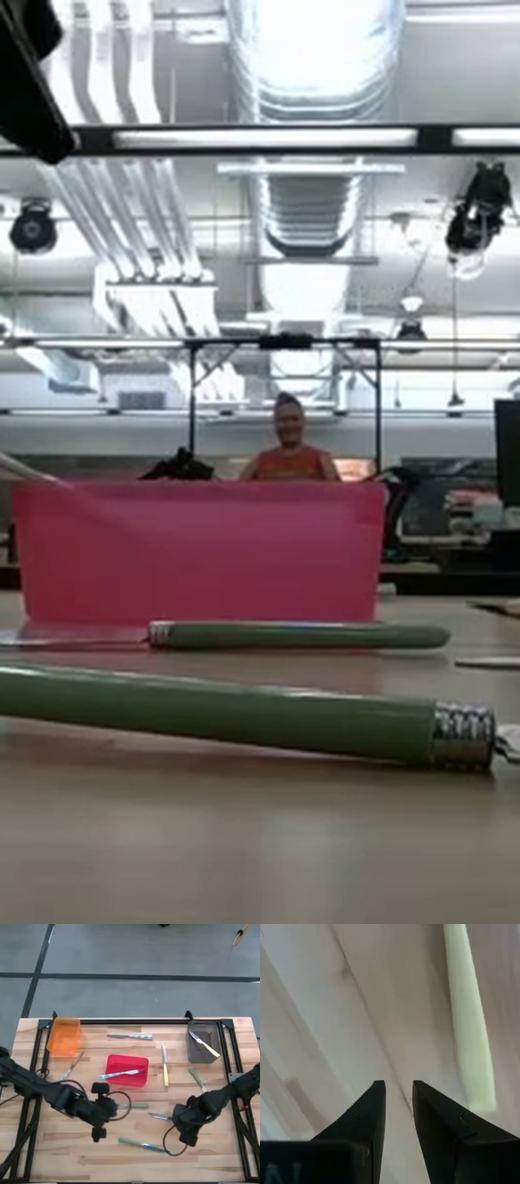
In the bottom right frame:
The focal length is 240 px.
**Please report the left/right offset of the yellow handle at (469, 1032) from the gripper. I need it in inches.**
Best guess: 1.7 in right.

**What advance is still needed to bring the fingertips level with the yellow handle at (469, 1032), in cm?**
Estimated 4.1 cm.

